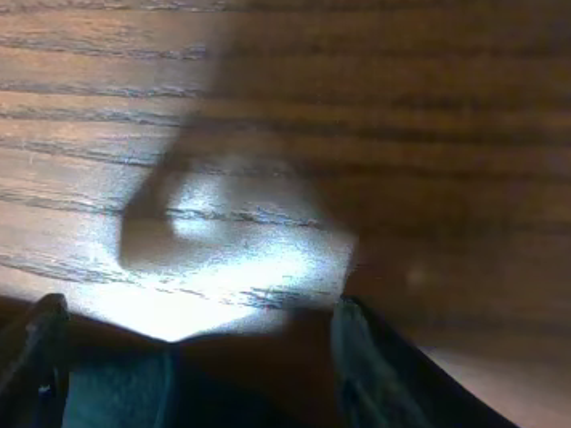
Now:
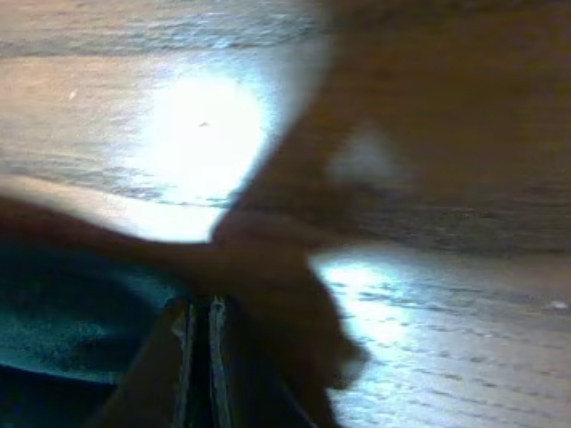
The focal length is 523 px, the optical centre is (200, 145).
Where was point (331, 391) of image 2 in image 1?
out of view
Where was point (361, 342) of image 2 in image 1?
out of view
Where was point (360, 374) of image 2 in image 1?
out of view
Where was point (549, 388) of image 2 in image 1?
out of view
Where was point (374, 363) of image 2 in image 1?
out of view
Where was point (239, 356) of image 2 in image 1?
on the gripper
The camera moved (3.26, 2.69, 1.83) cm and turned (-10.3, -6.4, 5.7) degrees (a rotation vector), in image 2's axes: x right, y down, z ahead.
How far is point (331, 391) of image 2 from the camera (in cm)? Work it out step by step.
Match in image 1: out of view, so can't triangulate
Estimated depth: about 10.8 cm
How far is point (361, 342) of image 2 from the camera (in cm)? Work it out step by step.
Match in image 1: out of view, so can't triangulate
Estimated depth: about 9.9 cm
